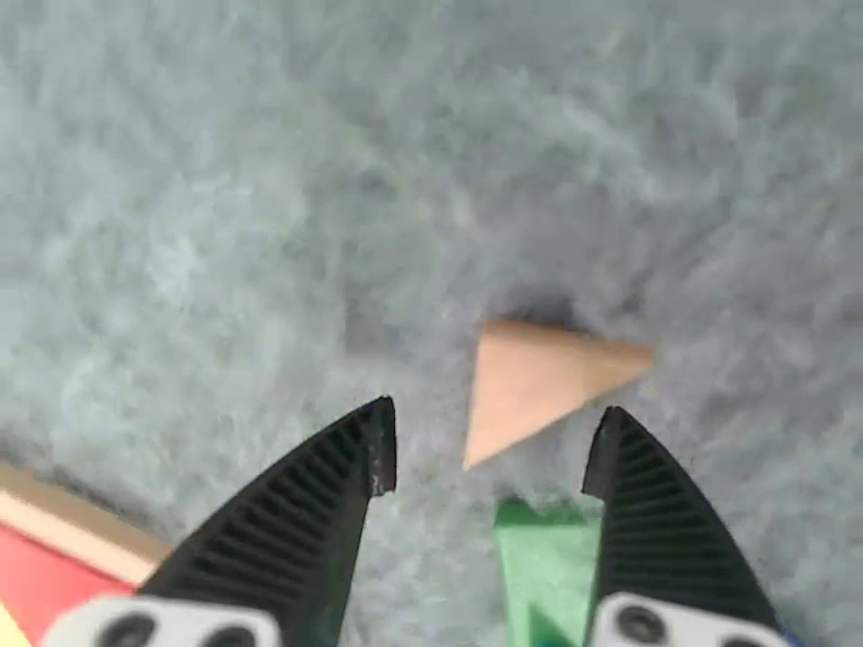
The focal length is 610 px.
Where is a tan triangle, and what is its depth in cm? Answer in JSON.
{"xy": [537, 374], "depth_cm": 12.7}
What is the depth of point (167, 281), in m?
0.144
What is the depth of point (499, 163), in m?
0.121
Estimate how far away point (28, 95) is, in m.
0.135
